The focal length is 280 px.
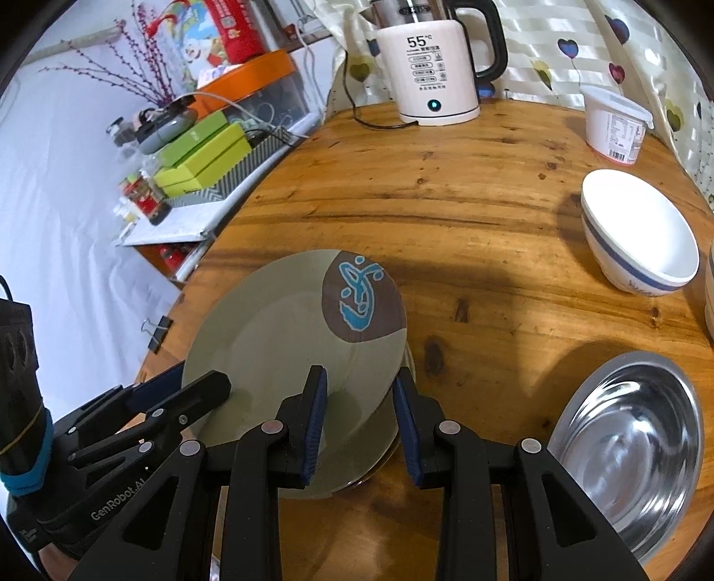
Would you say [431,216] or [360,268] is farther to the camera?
[431,216]

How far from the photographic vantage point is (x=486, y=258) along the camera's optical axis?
0.196 metres

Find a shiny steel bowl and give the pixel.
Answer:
[625, 455]

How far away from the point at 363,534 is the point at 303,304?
14.8 cm

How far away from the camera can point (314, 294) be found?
0.539 ft

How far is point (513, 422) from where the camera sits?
131 millimetres

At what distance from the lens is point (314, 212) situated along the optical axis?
30.2cm

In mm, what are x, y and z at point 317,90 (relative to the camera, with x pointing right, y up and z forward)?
(-103, 569, 567)

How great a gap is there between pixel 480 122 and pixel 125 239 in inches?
41.31

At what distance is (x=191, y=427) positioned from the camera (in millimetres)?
134

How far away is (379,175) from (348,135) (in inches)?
7.29

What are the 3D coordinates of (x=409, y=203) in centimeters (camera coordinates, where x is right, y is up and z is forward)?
(5.3, 10.0, 25.9)

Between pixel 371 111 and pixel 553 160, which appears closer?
pixel 553 160

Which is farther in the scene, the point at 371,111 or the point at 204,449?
the point at 371,111

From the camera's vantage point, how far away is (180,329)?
27.6 cm

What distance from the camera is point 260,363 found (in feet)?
0.512

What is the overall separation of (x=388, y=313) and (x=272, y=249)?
0.656ft

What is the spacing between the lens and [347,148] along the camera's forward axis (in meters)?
0.381
